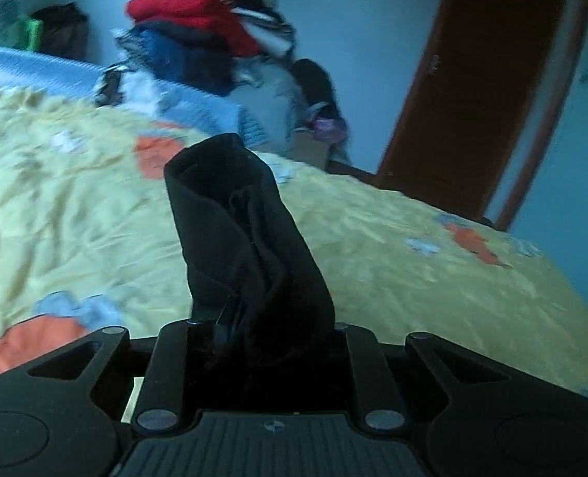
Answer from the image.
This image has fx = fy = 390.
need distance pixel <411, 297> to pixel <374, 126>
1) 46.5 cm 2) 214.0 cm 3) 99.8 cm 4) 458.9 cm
2) 214.0 cm
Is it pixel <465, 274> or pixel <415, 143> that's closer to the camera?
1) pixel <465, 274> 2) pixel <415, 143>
1) pixel <465, 274>
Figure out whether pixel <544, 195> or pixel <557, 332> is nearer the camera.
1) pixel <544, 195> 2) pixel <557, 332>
2) pixel <557, 332>
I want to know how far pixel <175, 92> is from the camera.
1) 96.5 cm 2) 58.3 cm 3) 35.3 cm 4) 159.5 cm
1) 96.5 cm
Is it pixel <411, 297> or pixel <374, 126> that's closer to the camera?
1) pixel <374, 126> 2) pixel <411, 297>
2) pixel <411, 297>
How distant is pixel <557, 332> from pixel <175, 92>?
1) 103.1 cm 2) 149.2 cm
1) 103.1 cm
